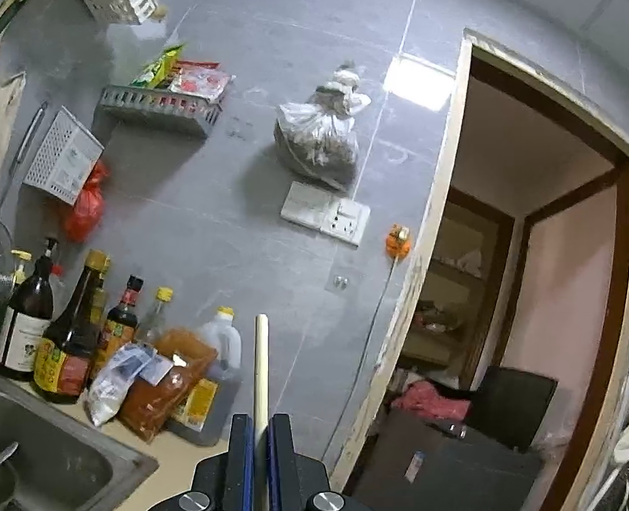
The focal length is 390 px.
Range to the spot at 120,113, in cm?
75.6 centimetres
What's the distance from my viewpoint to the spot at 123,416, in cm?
54.8 centimetres
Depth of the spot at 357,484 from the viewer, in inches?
58.3 inches
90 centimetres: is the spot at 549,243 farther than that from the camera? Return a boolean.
true
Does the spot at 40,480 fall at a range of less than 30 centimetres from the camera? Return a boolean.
false
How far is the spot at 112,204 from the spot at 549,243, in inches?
75.5 inches
